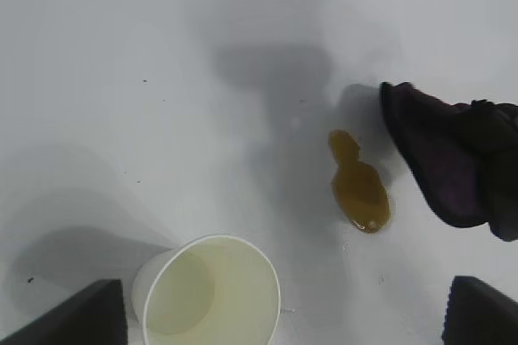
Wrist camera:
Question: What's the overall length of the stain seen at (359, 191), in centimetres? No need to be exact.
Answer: Best guess, 9 cm.

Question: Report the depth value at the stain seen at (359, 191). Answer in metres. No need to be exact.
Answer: That's 0.37 m.

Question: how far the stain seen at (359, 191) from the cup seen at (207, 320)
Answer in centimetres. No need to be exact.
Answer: Roughly 16 cm in a straight line.

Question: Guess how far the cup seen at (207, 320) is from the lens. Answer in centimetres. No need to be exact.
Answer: Roughly 30 cm.

